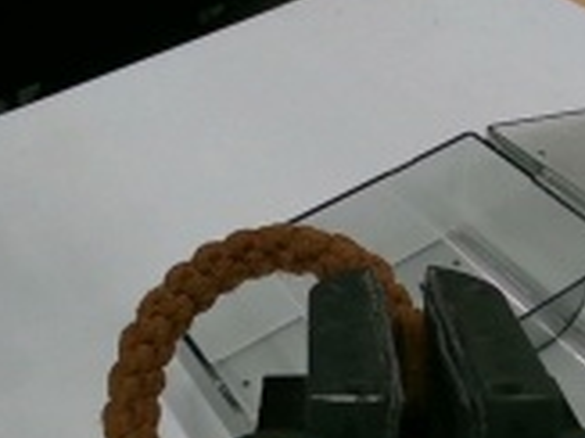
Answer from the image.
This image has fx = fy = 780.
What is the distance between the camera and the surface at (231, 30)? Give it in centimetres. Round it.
42 cm
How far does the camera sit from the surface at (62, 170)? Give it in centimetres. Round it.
35 cm
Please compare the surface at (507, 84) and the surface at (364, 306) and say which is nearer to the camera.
The surface at (364, 306)
